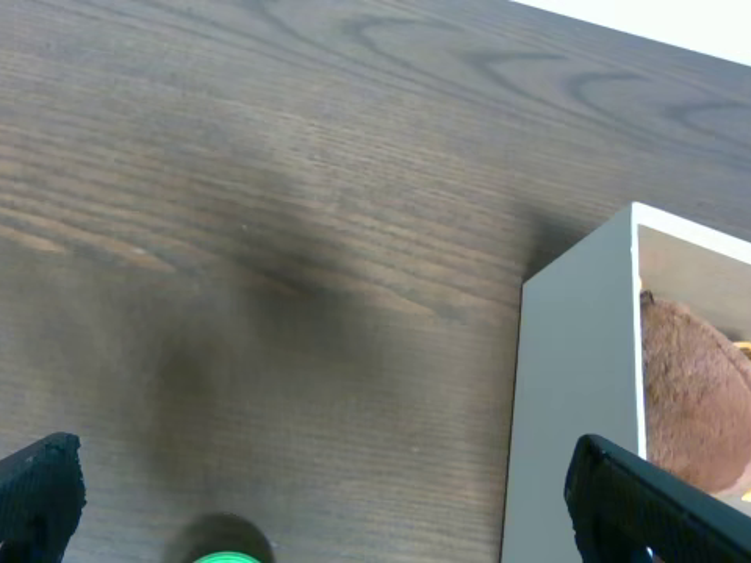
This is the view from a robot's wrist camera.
If the camera image were accidentally flipped horizontally once, which side of the gripper would the brown plush toy @ 706,391 be on, right or left?
Left
Would the brown plush toy @ 706,391 be on the left or right hand side of a person looking over the camera's shoulder?
Right
